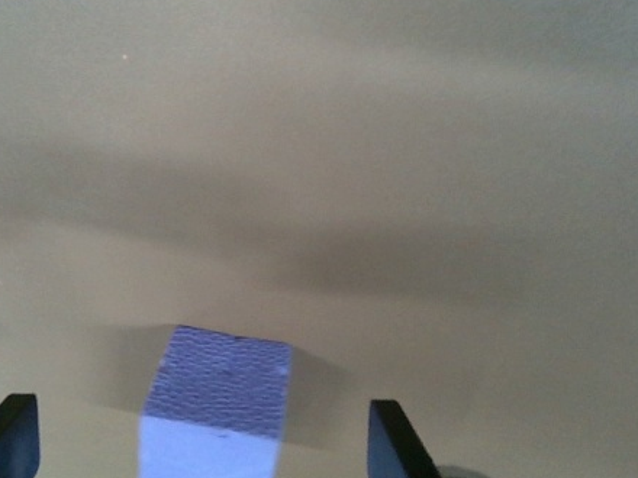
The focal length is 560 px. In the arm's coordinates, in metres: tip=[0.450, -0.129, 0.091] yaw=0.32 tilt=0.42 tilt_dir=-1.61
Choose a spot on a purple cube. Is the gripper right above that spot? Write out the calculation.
Purple cube: at (215, 420)
Where the gripper would land: (250, 251)
Offset right in the picture ≈ -0.009 m
Offset up in the picture ≈ -0.052 m
Picture right, in the arm's axes = (cos(yaw), sin(yaw)) = (cos(0.32), sin(0.32)) = (0.949, 0.315)
Picture up, in the arm's axes = (-sin(yaw), cos(yaw)) = (-0.315, 0.949)
Move = offset right · picture right + offset up · picture up = -0.009 · (0.949, 0.315) + (-0.052) · (-0.315, 0.949) = (0.008, -0.052) m
Target = tip + move = (0.450, -0.129) + (0.008, -0.052) = (0.458, -0.181) m
Distance to move = √(0.008² + (-0.052)²) = 0.053 m
Lined up (within 0.02 m)? 0.053 ≥ 0.02, so no
